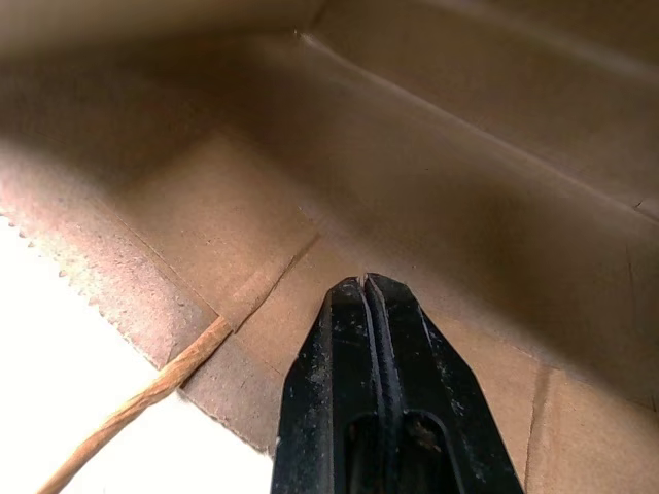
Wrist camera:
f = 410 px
The real-world distance between point (151, 388) and point (306, 275) is approximately 47 millimeters.
Relative to the camera, point (343, 344) sits at a depth of 71 millimeters.
Measured from the camera, point (494, 448) is 56 millimeters away.
The distance separating point (494, 448) and point (178, 196) is roughly 95 millimeters.
Point (178, 196) sits 112 millimeters from the camera.
Of point (151, 388) and point (441, 310), the one with the larger depth is point (441, 310).
Depth comparison of point (141, 338) and point (306, 275): the farther is point (306, 275).
A string stretched from point (141, 338) to point (343, 344) would measure 45 millimeters.
